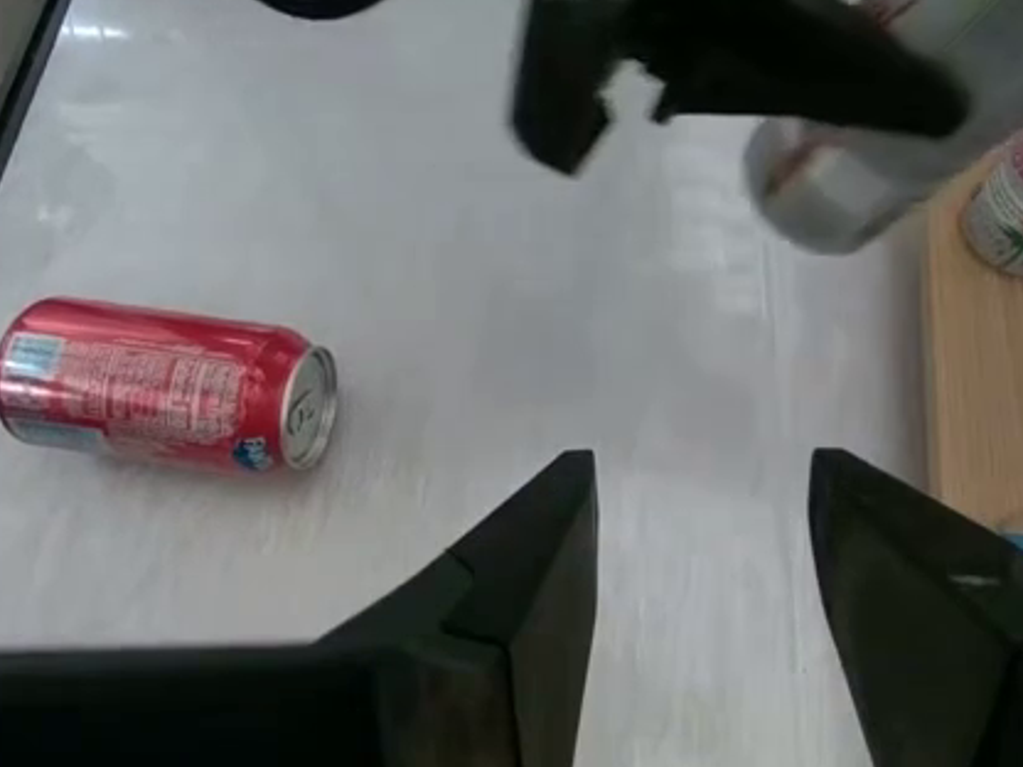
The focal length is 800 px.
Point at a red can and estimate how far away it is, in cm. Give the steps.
Position in the image: (168, 387)
Edges: (155, 460), (175, 314)
Span in the image = sqrt((175 - 155)^2 + (460 - 314)^2) = 147 px
True span: about 6.0 cm
Depth = focal length * true span / span in the image = 800 * 6.0 / 147 = 32.7 cm
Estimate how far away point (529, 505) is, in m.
0.088
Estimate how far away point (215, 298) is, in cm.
39.9
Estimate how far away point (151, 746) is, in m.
0.035
